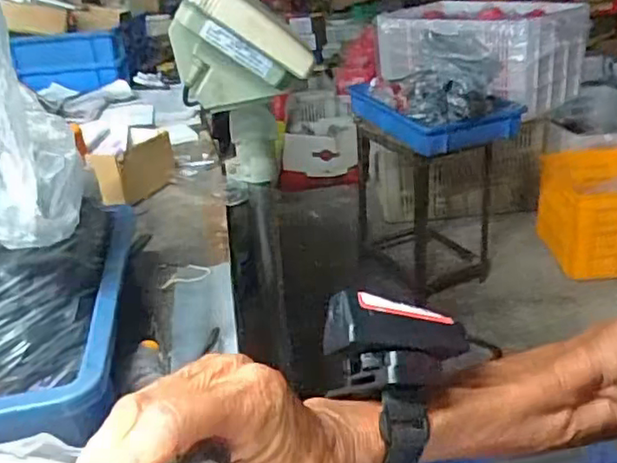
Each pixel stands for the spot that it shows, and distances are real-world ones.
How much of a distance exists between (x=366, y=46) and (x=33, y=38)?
142.9 cm

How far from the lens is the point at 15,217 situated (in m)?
0.398

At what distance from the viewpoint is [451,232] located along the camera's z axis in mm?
2151

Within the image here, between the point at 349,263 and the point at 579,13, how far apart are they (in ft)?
3.305

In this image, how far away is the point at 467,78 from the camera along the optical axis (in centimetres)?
136.4

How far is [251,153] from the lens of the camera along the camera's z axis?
797 millimetres

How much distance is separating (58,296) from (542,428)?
13.04 inches

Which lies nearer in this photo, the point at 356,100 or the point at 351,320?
the point at 351,320

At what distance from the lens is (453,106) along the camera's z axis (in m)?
1.352

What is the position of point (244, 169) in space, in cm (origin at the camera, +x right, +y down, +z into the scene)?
(-8.1, -8.0, 81.0)

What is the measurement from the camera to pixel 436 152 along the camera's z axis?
142.6 centimetres

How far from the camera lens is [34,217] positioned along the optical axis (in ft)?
1.323

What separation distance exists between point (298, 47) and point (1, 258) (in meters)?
0.358

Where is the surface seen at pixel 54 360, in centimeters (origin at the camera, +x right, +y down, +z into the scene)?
(-17.2, 8.7, 43.6)

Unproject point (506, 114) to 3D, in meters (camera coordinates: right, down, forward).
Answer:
(0.462, -0.273, 1.421)

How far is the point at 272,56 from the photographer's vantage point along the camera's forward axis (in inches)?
25.28

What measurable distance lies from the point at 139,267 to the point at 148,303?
0.079m

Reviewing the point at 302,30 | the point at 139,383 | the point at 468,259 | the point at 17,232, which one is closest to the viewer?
the point at 17,232

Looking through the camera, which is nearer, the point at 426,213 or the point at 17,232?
the point at 17,232

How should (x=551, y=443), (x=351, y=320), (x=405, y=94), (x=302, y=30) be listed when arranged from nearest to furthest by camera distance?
(x=351, y=320)
(x=551, y=443)
(x=405, y=94)
(x=302, y=30)

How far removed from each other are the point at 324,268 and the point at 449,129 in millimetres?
650

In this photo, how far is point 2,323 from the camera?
42.9 cm
